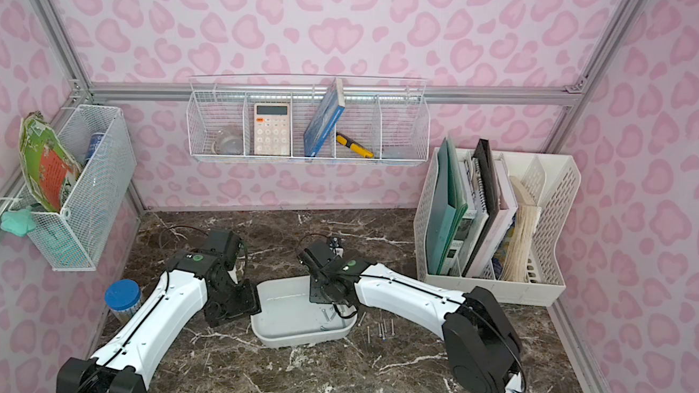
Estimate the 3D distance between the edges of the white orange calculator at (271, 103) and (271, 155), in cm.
12.5
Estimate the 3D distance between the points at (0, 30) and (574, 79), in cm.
123.1
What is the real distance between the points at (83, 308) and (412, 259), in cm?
86.7
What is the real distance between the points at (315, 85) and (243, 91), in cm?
17.7
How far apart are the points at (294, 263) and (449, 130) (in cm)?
55.5
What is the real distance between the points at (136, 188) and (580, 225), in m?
1.241
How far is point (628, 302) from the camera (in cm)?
87.3
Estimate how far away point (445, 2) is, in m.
0.843
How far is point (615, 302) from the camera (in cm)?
91.1
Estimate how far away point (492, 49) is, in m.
0.916
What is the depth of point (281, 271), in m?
1.085
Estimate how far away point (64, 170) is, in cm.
81.4
